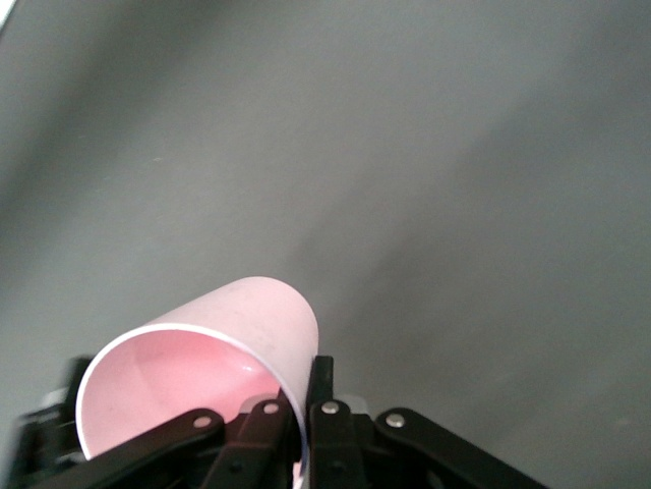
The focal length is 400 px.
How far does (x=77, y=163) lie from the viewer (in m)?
0.540

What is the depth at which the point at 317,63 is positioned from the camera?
1.598 feet

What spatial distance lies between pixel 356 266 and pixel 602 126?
35.5 cm

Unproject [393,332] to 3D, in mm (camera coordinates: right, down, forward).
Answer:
(95, 127, 579)

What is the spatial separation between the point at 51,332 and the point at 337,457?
2.267 ft

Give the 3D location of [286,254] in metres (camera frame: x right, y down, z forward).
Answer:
(-0.059, 0.012, 0.558)

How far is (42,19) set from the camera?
494 millimetres

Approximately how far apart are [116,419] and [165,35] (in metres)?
0.497

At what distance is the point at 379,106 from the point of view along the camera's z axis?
49.5 centimetres

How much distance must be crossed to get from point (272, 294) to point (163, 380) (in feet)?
0.191

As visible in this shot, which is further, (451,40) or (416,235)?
(416,235)

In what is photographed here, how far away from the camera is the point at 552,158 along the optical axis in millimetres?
496

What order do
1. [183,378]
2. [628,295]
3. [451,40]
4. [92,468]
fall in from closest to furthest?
1. [92,468]
2. [183,378]
3. [451,40]
4. [628,295]

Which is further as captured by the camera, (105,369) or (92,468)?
(105,369)

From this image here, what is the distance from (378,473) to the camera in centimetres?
10.8

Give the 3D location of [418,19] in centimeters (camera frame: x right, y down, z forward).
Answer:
(10.7, -26.9, 46.5)

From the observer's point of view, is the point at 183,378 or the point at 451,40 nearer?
the point at 183,378

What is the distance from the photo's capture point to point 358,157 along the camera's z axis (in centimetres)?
51.5

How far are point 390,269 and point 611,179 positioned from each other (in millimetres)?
304

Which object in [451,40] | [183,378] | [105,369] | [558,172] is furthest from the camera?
[558,172]

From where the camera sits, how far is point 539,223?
0.519m

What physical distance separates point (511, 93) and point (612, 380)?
43.7 centimetres

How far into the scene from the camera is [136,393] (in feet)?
0.499
